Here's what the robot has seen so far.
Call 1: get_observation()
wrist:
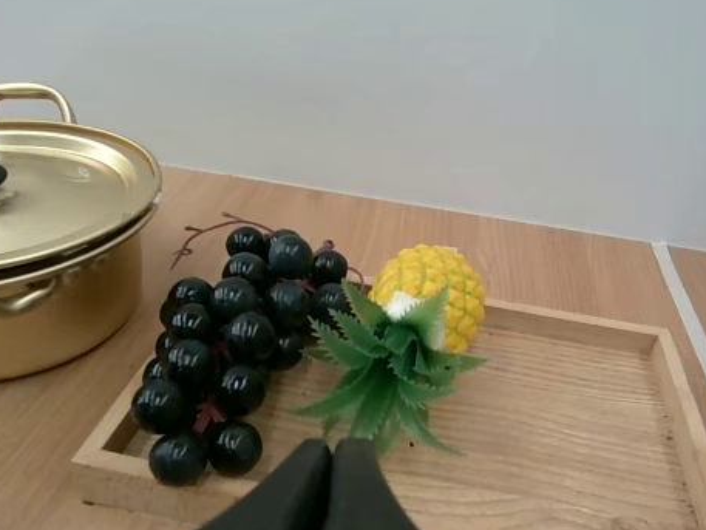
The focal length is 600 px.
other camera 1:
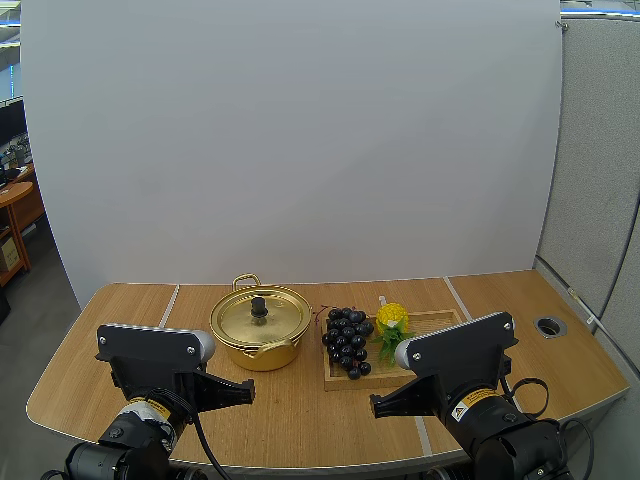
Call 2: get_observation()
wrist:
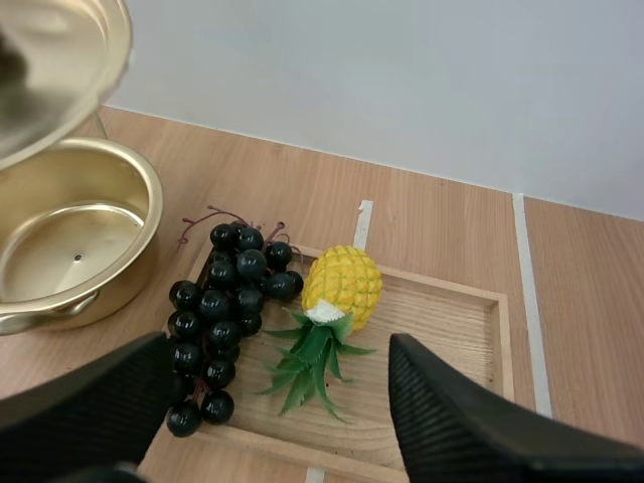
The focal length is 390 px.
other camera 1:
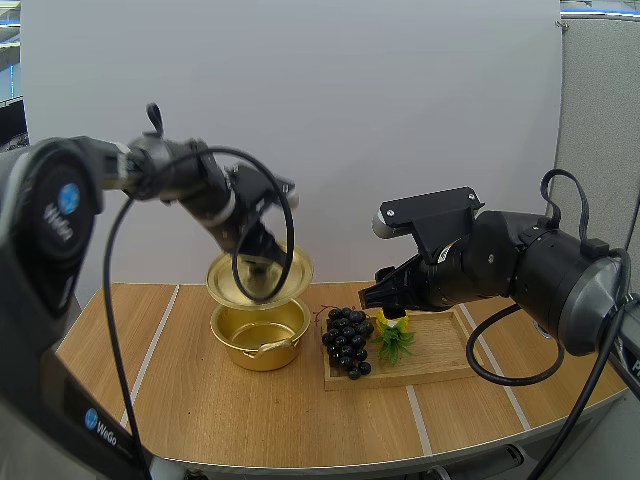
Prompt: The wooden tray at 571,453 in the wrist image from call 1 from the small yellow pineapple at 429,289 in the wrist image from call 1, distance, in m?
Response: 0.101

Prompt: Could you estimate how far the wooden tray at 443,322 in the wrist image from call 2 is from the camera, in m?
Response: 0.325

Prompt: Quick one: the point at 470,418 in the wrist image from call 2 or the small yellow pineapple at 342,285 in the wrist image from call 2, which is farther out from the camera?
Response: small yellow pineapple at 342,285 in the wrist image from call 2

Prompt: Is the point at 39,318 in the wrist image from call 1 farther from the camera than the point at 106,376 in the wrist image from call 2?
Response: Yes.

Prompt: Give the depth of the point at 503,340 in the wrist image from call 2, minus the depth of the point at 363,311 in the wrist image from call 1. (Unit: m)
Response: 0.044

